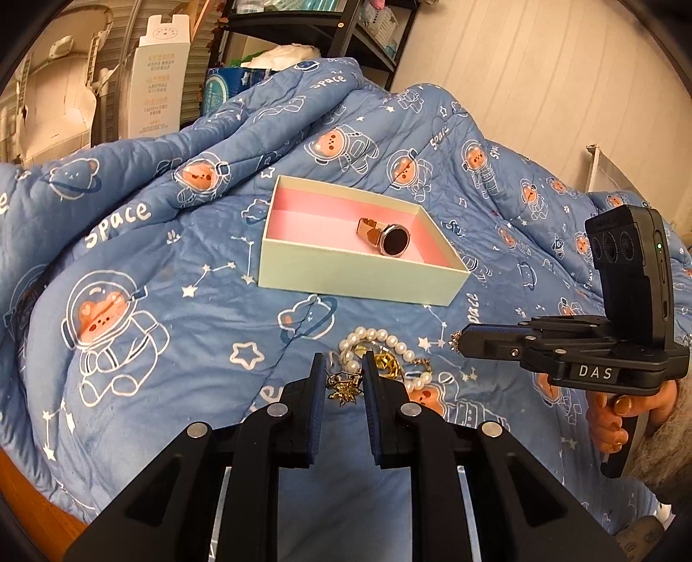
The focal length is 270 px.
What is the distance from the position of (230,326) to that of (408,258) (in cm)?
22.8

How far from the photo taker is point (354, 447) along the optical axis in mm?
137

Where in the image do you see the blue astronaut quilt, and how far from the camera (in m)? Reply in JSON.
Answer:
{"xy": [152, 303], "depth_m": 0.156}

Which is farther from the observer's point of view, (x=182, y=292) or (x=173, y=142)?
(x=173, y=142)

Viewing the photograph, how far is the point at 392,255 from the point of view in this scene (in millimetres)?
310

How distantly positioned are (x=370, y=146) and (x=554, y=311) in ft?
1.353

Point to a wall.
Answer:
(541,87)

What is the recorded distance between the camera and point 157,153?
0.663 ft

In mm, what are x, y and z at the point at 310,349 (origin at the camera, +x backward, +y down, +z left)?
(-187, 42, 25)

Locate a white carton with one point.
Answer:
[160,87]

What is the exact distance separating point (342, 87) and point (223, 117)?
0.697 feet

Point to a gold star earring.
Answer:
[345, 389]

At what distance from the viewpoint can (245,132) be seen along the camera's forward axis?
28.4cm

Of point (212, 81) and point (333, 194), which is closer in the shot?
point (333, 194)

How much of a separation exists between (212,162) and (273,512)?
13.15 inches

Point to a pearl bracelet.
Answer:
(381, 340)

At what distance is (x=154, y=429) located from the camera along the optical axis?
0.102 metres

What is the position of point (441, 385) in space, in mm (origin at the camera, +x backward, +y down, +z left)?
(-189, 74, -76)

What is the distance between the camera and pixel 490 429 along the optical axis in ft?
0.210

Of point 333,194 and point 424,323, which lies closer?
point 424,323

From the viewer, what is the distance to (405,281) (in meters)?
0.237

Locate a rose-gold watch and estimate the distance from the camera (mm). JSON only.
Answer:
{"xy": [387, 238], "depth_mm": 297}

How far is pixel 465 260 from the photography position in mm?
365
